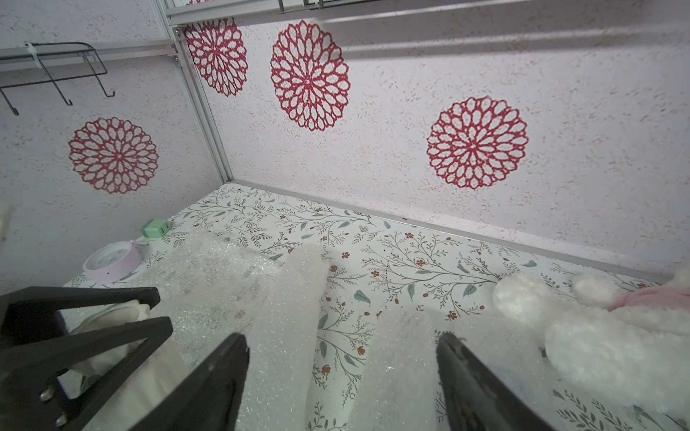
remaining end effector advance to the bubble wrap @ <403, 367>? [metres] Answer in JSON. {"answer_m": 0.100}
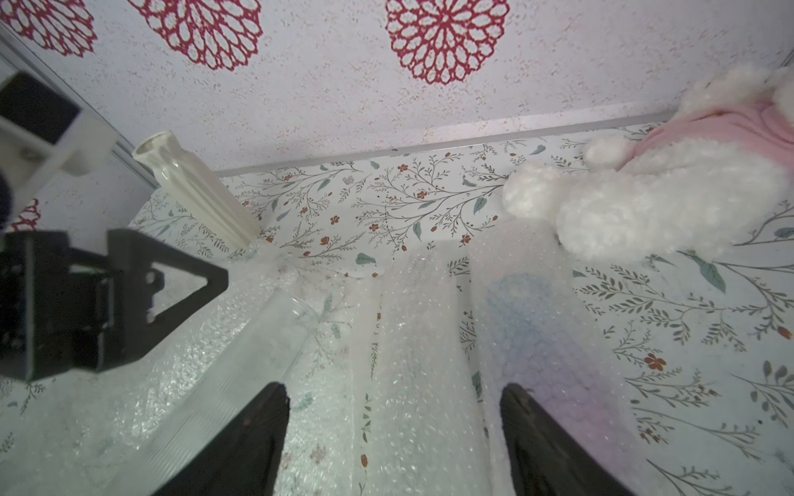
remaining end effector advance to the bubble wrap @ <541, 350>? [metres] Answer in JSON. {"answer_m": 0.087}
